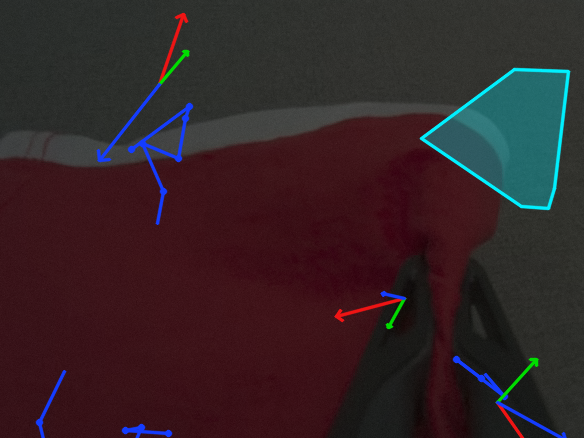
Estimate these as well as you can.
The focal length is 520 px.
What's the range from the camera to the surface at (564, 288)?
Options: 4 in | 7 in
7 in
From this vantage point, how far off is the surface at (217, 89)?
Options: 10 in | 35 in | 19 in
10 in
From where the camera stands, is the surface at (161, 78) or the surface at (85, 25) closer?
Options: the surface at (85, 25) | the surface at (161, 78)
the surface at (161, 78)
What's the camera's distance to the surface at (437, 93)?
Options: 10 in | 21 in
10 in
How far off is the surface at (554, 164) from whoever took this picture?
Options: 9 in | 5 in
9 in
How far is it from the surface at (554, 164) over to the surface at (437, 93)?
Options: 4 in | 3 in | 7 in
3 in
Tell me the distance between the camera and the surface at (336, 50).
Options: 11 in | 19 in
11 in
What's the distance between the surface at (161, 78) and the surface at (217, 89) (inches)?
1 in
